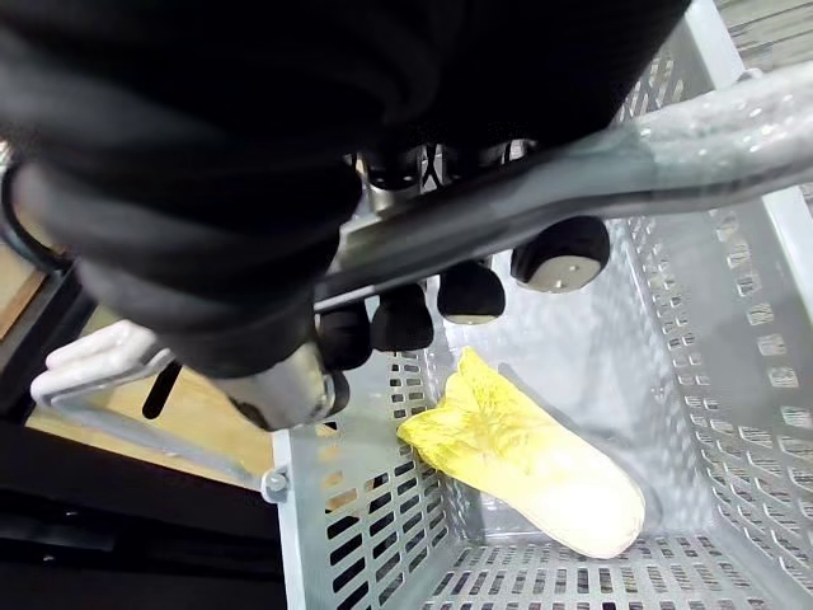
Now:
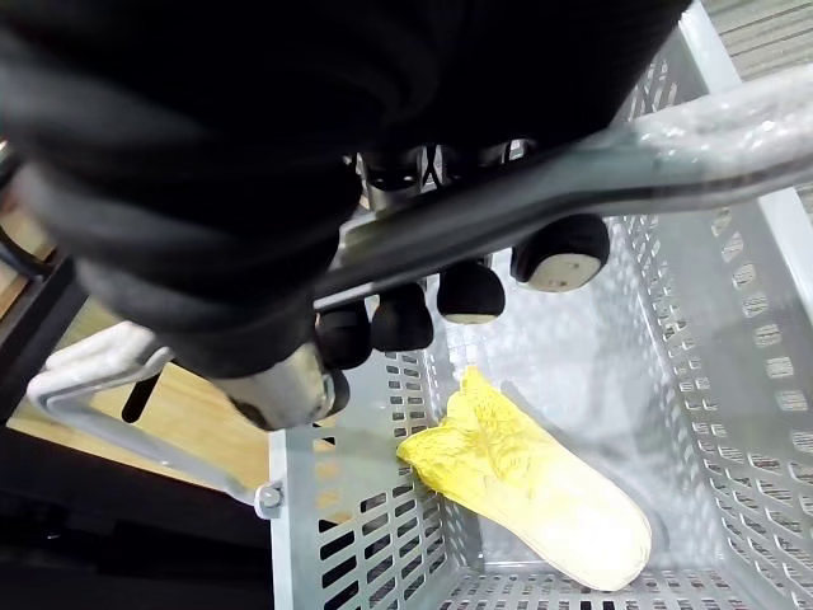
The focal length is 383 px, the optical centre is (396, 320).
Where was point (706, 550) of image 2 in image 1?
[698, 518]
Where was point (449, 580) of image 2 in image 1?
[451, 552]
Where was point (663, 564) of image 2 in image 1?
[656, 533]
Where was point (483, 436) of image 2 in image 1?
[482, 416]
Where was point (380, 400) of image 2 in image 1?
[379, 387]
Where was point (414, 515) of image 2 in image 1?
[416, 492]
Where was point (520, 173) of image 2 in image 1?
on the gripper
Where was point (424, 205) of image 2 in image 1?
on the gripper
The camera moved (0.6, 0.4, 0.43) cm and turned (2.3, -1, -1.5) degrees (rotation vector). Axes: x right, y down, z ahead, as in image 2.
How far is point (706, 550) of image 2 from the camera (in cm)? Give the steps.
In image 1: (698, 518)
Lens distortion: small
Corrected for the turn = (698, 518) rotated by (-2.3, 1, 1.5) degrees = (710, 549)
Shift in x = 710 - 706 = 4 px, too small to triangulate
Depth ≈ 26.5 cm
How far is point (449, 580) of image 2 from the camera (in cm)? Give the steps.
In image 1: (451, 552)
Lens distortion: small
Corrected for the turn = (451, 552) rotated by (-2.3, 1, 1.5) degrees = (453, 576)
Shift in x = 453 - 449 = 4 px, too small to triangulate
Depth ≈ 30.4 cm
